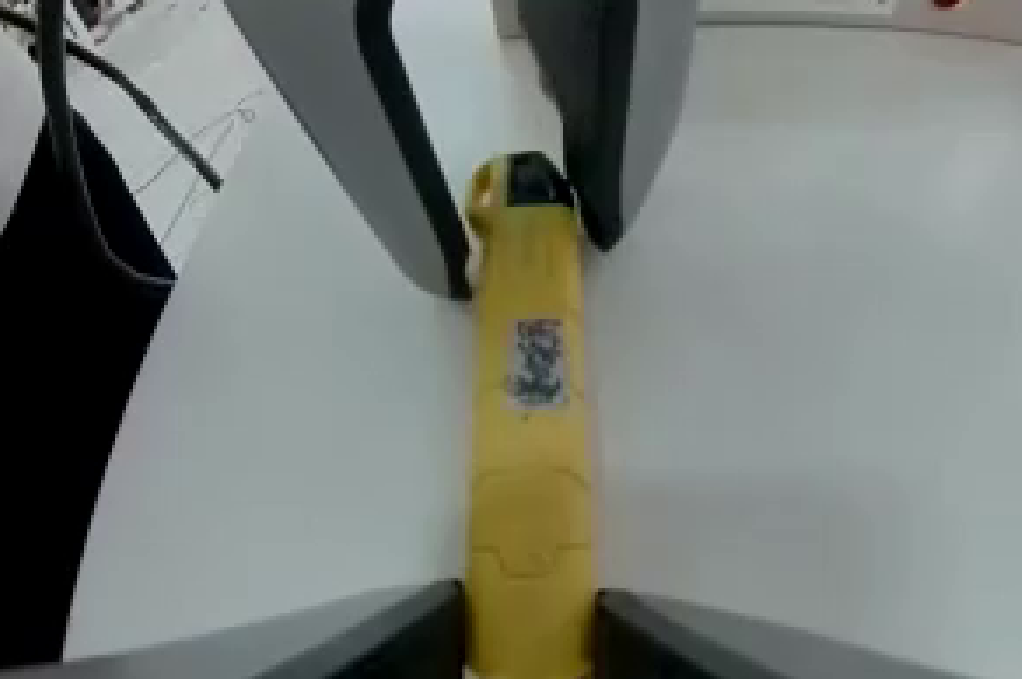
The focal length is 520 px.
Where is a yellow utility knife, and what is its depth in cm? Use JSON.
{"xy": [533, 516], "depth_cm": 11.0}
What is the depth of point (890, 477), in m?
0.12
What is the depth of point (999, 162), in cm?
17.5
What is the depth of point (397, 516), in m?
0.13
